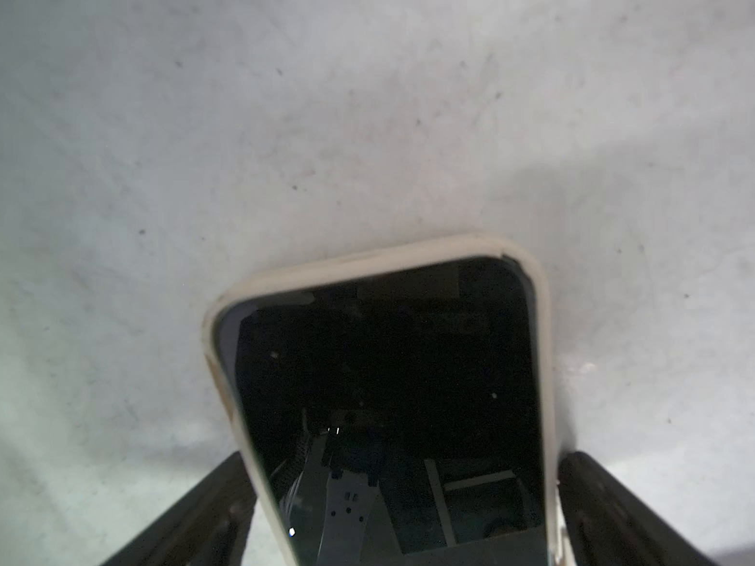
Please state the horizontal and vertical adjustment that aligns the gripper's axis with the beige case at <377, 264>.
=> Move the gripper 0.3 inches to the left and 2.3 inches up.
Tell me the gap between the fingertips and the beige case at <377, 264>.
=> The gap is 2.3 inches.
